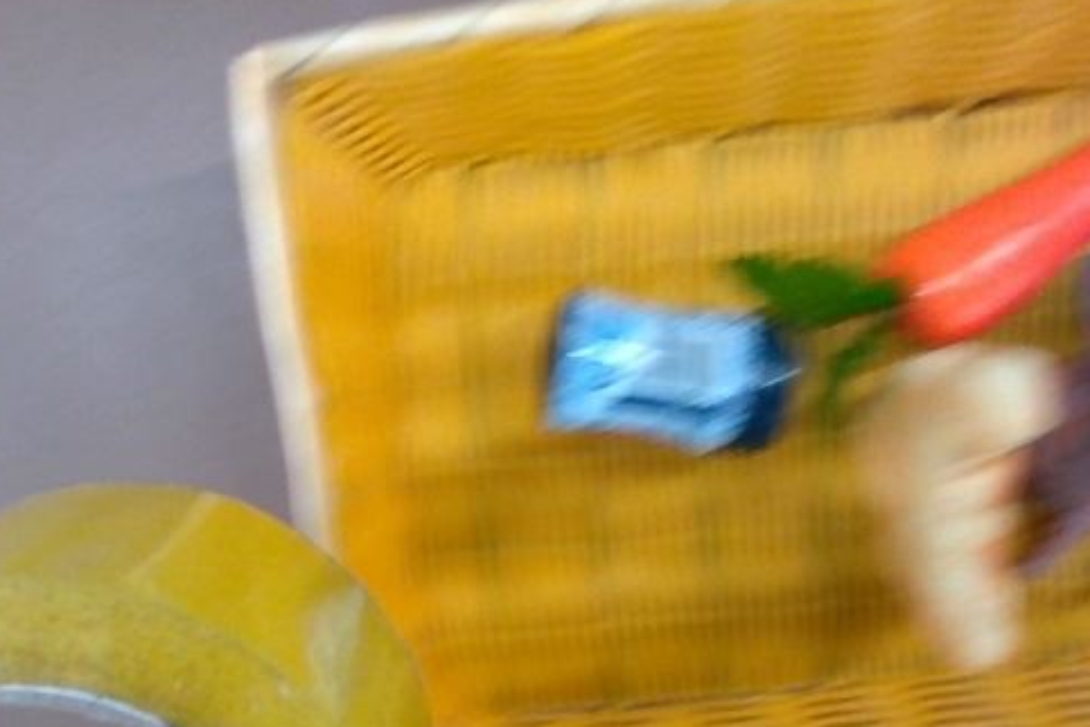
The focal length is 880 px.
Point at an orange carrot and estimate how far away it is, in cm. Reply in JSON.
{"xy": [964, 269], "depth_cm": 28.7}
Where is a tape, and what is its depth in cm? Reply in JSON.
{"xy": [165, 612], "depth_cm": 10.6}
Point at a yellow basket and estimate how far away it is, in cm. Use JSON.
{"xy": [689, 685], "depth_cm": 35.8}
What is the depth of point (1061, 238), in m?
0.289
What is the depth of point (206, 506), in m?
0.138
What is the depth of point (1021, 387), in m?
0.247
